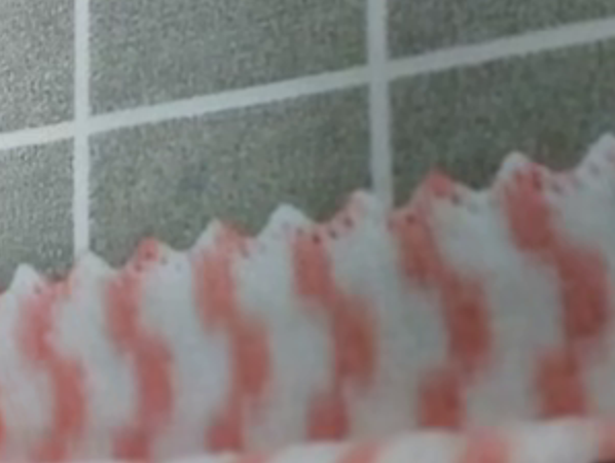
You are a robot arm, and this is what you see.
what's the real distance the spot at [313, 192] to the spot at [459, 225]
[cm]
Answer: 2.1 centimetres
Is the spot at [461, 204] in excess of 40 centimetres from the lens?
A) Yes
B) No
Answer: B
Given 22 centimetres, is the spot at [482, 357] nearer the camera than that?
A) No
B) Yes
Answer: B
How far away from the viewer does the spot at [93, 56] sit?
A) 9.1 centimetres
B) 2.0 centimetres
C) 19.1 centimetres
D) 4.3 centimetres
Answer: C
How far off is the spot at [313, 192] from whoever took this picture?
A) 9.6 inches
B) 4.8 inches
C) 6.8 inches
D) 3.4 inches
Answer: C
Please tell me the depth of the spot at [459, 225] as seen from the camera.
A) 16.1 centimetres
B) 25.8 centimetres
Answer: A
